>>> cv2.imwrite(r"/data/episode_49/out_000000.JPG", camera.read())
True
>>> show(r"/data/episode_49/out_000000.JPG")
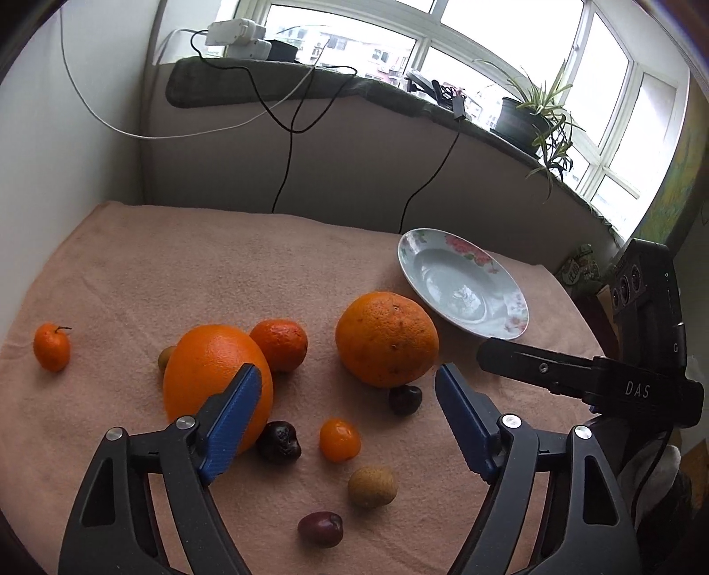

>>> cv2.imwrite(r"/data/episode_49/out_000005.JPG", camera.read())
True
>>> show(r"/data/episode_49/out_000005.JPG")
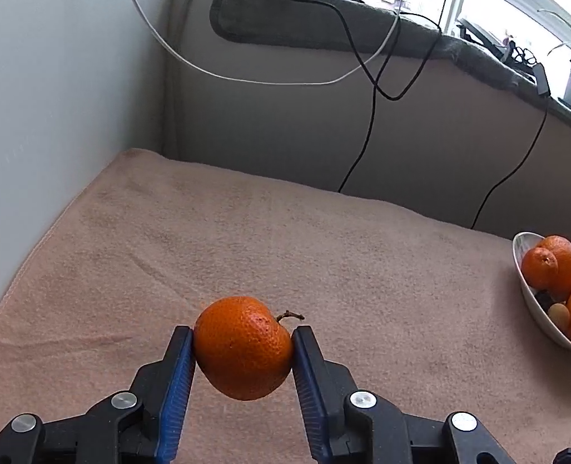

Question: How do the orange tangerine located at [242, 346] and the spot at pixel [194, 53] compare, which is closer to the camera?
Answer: the orange tangerine located at [242, 346]

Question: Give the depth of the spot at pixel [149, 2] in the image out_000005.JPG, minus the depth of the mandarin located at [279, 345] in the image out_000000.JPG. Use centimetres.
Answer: 11.1cm

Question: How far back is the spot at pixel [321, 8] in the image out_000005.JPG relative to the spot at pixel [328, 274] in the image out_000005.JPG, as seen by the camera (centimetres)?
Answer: 9.9cm

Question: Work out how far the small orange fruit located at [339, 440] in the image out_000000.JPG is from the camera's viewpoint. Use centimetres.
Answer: 14.1cm

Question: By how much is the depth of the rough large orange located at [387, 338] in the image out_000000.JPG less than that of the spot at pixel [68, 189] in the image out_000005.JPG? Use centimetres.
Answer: 5.6cm

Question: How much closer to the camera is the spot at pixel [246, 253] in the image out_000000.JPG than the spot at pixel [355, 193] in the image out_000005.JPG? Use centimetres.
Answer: 23.2cm

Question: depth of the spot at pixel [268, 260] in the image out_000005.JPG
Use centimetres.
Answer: 24.3cm

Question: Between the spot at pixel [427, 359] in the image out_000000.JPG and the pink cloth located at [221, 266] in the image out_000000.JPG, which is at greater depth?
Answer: the pink cloth located at [221, 266] in the image out_000000.JPG

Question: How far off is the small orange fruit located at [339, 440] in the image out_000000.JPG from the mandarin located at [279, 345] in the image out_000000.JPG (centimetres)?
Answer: 6.9cm

